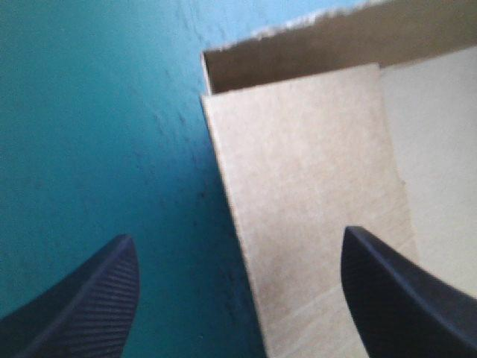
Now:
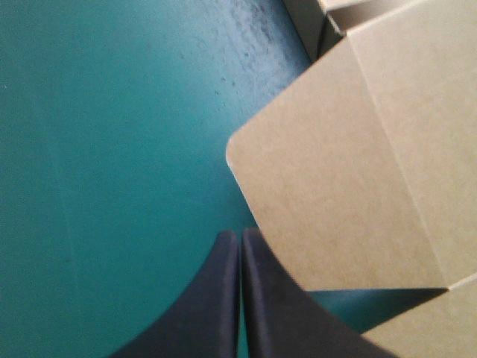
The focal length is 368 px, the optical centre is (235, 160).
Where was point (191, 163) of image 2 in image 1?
out of view
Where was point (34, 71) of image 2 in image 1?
out of view
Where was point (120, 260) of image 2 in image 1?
out of view
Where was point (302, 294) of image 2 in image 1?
on the gripper
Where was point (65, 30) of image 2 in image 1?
out of view
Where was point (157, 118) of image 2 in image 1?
out of view
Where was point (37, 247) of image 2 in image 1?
out of view
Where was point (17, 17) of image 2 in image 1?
out of view
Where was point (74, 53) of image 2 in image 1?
out of view
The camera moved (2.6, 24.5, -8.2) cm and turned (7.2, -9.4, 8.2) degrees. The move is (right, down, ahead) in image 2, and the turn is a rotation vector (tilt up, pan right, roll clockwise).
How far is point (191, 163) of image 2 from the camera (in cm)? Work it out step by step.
Same point in image 1: out of view, so can't triangulate
Depth by eye ~ 30.9 cm
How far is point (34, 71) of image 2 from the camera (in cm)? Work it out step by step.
Same point in image 1: out of view, so can't triangulate
Depth by eye ~ 34.3 cm
